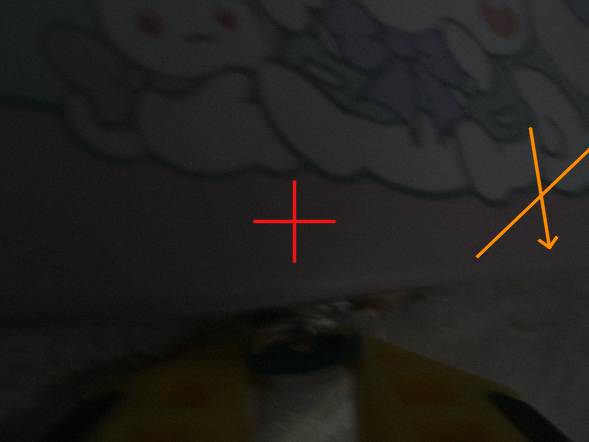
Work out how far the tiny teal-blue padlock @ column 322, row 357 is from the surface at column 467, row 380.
The real-world distance between the tiny teal-blue padlock @ column 322, row 357 and the surface at column 467, row 380 is approximately 2.8 cm.
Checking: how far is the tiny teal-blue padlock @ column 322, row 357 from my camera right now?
Measured from the camera, the tiny teal-blue padlock @ column 322, row 357 is 7.6 cm away.
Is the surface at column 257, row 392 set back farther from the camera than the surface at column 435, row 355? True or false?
false
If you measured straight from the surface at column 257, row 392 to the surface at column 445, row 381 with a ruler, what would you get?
The actual distance between the surface at column 257, row 392 and the surface at column 445, row 381 is close to 4.6 cm.
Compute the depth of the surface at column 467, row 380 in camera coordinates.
From the viewpoint of this photo, the surface at column 467, row 380 is 6.7 cm away.
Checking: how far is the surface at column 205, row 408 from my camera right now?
From the viewpoint of this photo, the surface at column 205, row 408 is 6.0 cm away.
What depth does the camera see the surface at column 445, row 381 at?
The range from the camera to the surface at column 445, row 381 is 6.8 cm.
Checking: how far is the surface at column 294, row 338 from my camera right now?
The distance from the camera to the surface at column 294, row 338 comes out to 7.3 cm.
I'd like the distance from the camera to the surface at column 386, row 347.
Measured from the camera, the surface at column 386, row 347 is 8.2 cm away.
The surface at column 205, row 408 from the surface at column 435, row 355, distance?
The segment joining the surface at column 205, row 408 and the surface at column 435, row 355 has a length of 10.7 cm.
